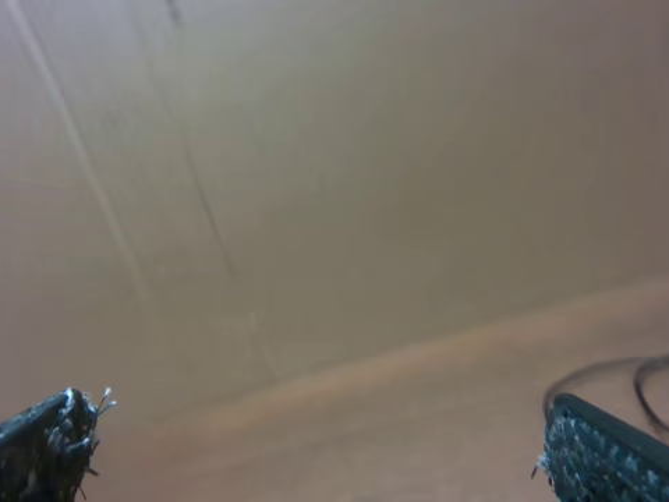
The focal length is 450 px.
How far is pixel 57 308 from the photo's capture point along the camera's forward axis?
665mm

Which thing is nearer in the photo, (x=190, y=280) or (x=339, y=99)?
(x=339, y=99)

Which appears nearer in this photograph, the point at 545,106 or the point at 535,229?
the point at 545,106

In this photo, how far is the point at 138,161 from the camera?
24.02 inches

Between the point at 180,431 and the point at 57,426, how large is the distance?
65.7 centimetres

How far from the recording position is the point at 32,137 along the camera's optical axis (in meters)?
0.603

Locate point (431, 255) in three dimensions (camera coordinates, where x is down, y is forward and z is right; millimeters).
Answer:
(7, 637, 136)

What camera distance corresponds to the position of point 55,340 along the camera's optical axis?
67.8 cm

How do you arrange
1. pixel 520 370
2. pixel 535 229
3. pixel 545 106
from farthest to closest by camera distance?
pixel 535 229 > pixel 545 106 > pixel 520 370

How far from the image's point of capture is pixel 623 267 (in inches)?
25.11

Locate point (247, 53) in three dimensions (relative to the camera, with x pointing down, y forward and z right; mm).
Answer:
(-252, 572, -111)

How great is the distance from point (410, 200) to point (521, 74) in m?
0.210

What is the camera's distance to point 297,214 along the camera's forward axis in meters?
0.626

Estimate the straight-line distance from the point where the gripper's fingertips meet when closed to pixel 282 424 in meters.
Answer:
0.546

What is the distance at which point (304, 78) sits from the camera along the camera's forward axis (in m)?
0.579

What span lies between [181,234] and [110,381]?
0.874 ft

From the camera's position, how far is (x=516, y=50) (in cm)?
56.6

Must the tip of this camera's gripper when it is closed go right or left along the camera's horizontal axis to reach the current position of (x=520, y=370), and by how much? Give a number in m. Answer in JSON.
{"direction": "right", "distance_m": 0.223}

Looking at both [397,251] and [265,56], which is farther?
[397,251]

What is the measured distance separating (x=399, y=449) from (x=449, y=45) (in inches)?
19.02

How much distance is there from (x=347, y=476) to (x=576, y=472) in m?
0.430

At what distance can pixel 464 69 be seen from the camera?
574 millimetres

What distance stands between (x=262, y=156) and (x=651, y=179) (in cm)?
52.2

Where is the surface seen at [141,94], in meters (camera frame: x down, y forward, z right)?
(-0.206, 0.587, -0.254)

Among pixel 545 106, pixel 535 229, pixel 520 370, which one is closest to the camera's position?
pixel 520 370

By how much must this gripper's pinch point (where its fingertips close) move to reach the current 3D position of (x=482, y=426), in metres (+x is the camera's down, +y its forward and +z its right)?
(0.149, 0.380, 0.157)

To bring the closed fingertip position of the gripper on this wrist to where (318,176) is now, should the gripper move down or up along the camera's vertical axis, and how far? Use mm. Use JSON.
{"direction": "up", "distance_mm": 135}
